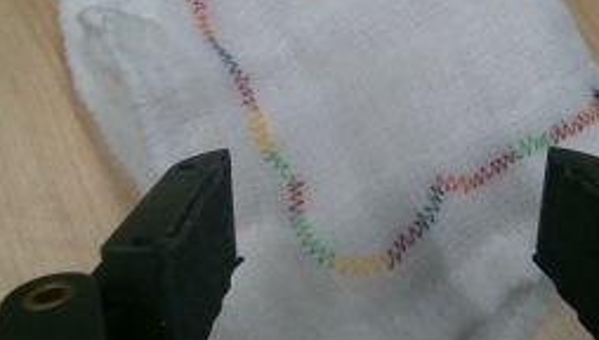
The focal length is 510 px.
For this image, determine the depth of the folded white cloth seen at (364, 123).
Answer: 14.8 cm
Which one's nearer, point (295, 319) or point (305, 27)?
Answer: point (295, 319)
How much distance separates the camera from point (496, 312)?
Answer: 13.7 cm
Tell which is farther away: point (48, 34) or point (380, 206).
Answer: point (48, 34)
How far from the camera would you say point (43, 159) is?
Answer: 15.1 cm
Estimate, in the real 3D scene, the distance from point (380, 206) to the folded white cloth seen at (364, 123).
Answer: 2.5 cm
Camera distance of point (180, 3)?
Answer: 16.1 cm
